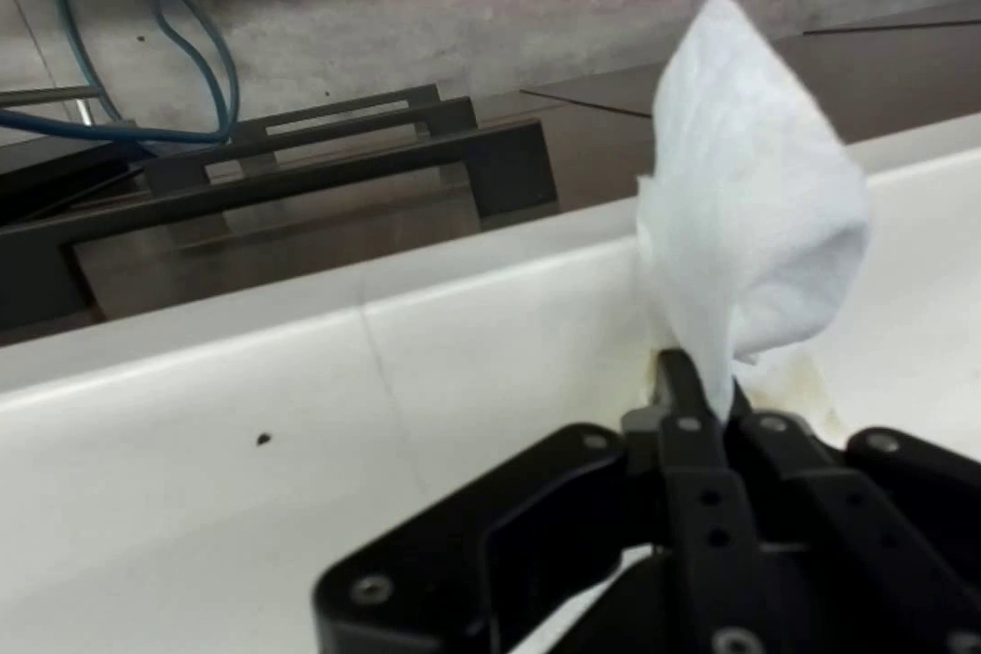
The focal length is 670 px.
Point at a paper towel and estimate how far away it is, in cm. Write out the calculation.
Pixel: (753, 201)
Opposite edges: (638, 261), (833, 129)
Size in pixels = √((833 - 638)² + (261 - 129)²) = 235 px
Physical size ≈ 5.0 cm
Distance = focal length · physical size / size in pixels = 670 · 5.0 / 235 = 14.3 cm
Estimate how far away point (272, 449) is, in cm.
16.9
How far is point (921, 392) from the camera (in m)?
0.221
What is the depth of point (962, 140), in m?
0.206
